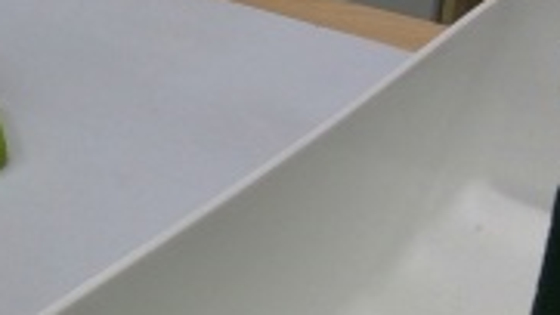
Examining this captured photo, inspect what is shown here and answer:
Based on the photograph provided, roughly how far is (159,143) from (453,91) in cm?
15.8

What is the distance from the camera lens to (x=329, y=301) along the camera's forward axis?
0.248 meters

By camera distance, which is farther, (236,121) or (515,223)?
(236,121)

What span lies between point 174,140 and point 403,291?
0.152m

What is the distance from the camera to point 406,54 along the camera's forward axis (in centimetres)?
46.0

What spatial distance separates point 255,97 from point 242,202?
0.773 feet

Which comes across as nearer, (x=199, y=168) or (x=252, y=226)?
(x=252, y=226)

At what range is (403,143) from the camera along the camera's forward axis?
0.830 feet

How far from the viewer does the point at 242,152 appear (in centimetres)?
35.6

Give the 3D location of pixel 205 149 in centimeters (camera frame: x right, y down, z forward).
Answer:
(-4.0, -0.4, 36.0)

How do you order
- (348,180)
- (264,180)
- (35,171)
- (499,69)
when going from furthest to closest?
(35,171), (499,69), (348,180), (264,180)

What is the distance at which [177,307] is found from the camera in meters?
0.171

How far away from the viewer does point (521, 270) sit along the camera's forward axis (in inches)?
11.39

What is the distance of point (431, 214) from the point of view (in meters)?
0.303

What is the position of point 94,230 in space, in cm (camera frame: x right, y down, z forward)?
(-8.5, 3.4, 30.1)

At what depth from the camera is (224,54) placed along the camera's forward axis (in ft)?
1.501

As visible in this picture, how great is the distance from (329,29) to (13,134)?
236 mm

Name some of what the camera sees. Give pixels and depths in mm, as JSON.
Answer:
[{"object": "white bin", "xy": [354, 301], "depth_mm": 264}]
